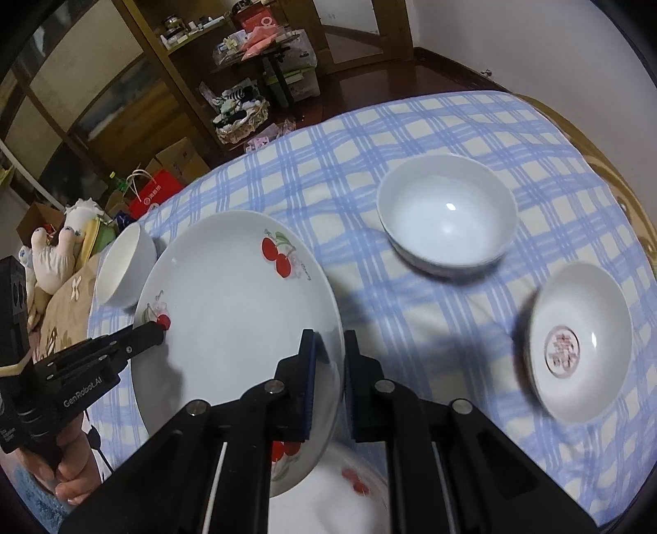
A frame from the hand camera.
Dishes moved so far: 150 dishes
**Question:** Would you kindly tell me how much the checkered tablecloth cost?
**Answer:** I'm afraid the photo can't show what the tablecloth cost.

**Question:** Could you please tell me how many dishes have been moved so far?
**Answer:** 150 dishes

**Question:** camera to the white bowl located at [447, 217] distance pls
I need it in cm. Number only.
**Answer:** 20.7

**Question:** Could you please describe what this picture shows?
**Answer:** A black gripper is at a white plate with red cherry designs, above a table with a blue and white checkered cloth and several white bowls, with a cluttered room behind it.

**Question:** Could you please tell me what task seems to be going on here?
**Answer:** A plate with cherry designs seems to be being picked up or placed with a gripper.

